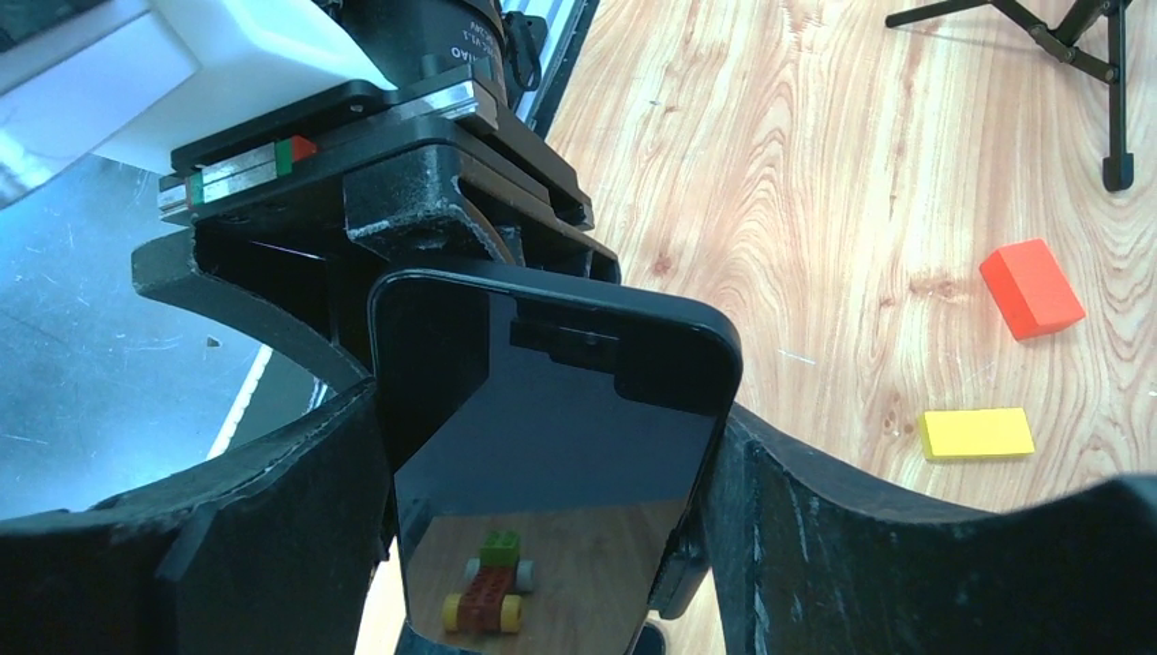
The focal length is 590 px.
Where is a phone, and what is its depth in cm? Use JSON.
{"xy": [560, 375], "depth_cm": 11.5}
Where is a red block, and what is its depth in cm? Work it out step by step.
Pixel: (1022, 273)
Edge pixels: (1006, 246), (1053, 332)
Size in the image = √((1053 − 1006)² + (332 − 246)²) = 98 px
Actual size ≈ 5.3 cm
Depth = focal length × actual size ÷ size in the image = 590 × 5.3 ÷ 98 = 31.9 cm
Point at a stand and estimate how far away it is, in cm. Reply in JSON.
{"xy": [1053, 40], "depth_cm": 38.1}
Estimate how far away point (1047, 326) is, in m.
0.320
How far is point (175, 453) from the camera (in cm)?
41.0
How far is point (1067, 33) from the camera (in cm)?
37.5
